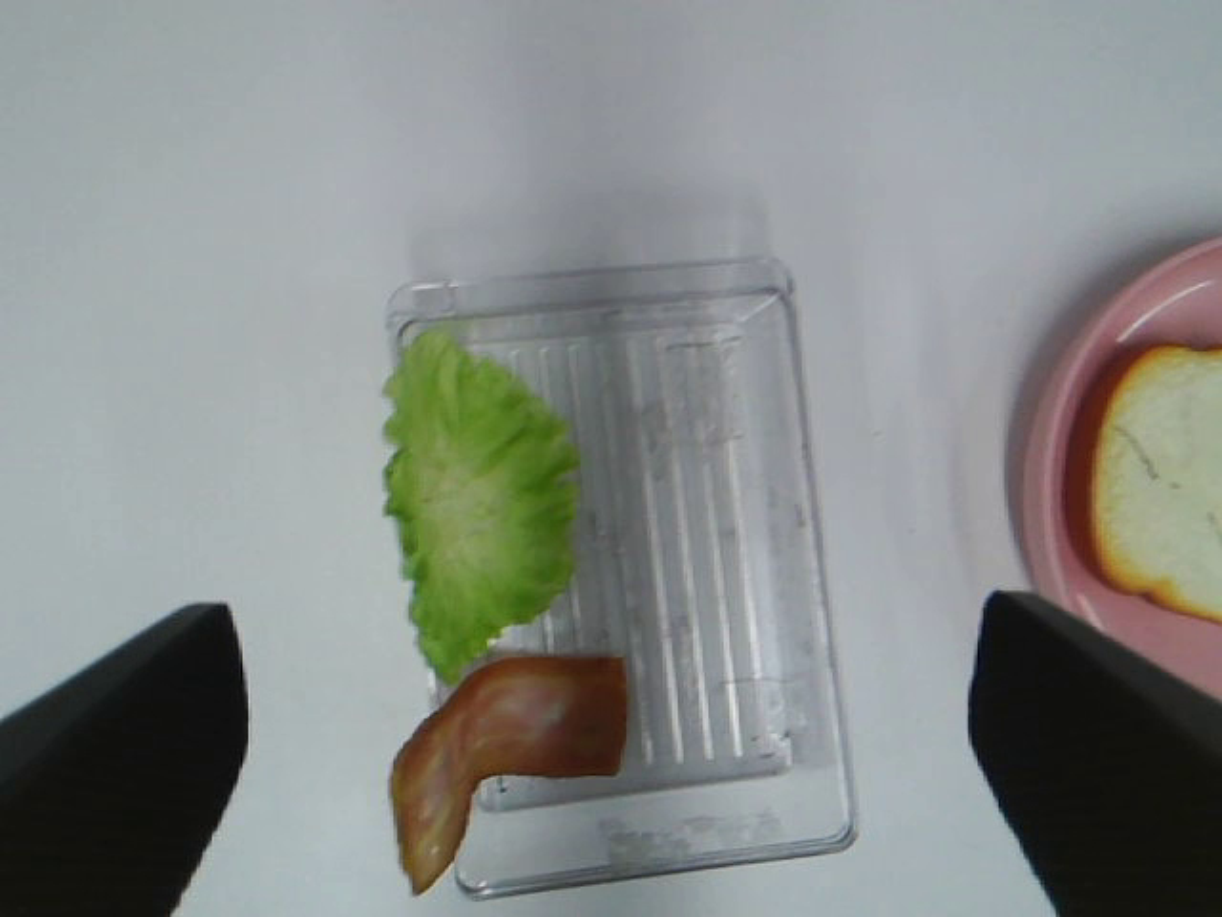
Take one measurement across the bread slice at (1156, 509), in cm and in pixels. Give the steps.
Actual size ≈ 9.3 cm
Endpoints: (1156, 348), (1156, 600)
Apparent size = 600 - 348 = 252 px
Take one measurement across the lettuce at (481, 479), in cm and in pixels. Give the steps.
Actual size ≈ 10.5 cm
Endpoints: (481, 358), (481, 652)
Apparent size = 652 - 358 = 294 px
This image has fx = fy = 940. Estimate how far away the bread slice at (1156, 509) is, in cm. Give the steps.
Depth = focal length * actual size / apparent size = 940 * 9.3 / 252 = 34.7 cm
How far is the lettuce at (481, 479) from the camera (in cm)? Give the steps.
Depth = focal length * actual size / apparent size = 940 * 10.5 / 294 = 33.6 cm
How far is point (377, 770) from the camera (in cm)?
34.3
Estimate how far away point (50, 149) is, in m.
0.34
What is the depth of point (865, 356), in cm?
36.5
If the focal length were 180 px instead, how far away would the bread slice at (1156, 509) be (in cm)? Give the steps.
Depth = focal length * actual size / apparent size = 180 * 9.3 / 252 = 6.6 cm
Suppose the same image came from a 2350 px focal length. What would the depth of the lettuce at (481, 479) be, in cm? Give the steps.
Depth = focal length * actual size / apparent size = 2350 * 10.5 / 294 = 83.9 cm
